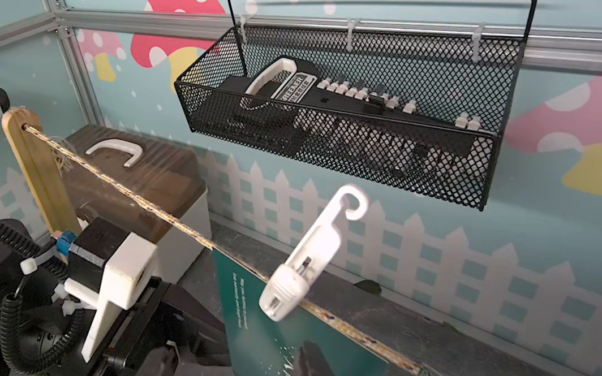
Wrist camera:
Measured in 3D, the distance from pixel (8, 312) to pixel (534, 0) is 50.5 centimeters.
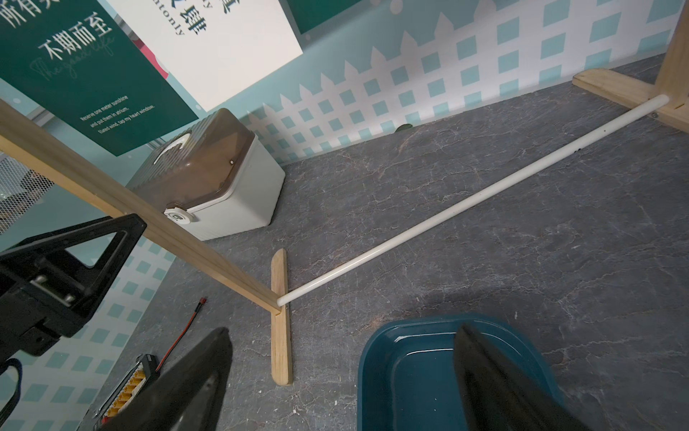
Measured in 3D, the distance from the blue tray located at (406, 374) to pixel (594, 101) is 45.3 centimeters.
